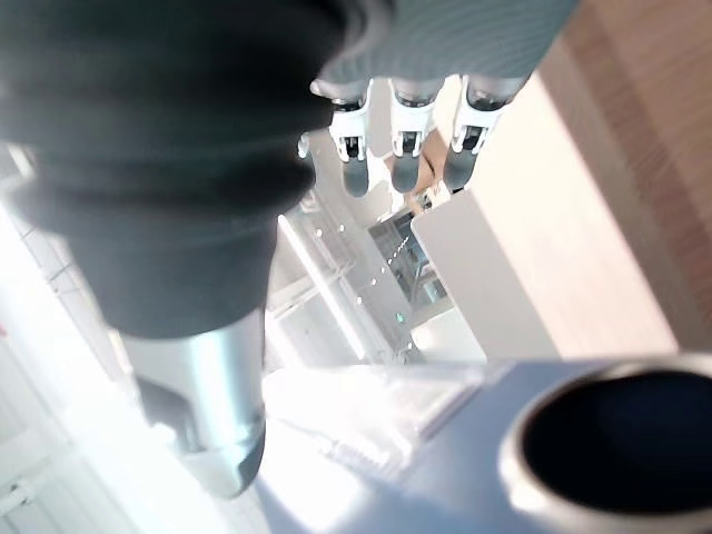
Q: Report the point-to-point distance between the surface at (395, 481) and the surface at (221, 290). Answer in centimetres. A rough figure will do. Tell me briefly.
A: That's roughly 10 cm.
Q: which one is more distant the surface at (259, 256) or the surface at (406, 476)
Tell me briefly.
A: Probably the surface at (406, 476).
Q: Can you tell me whether the surface at (401, 468) or the surface at (244, 329) is closer to the camera? Tell me briefly.
A: Closer: the surface at (244, 329)
Q: What distance separates the surface at (221, 290) from the camera, in centimetres? A rough figure will do. Tell me briefly.
A: It's roughly 8 cm from the lens.
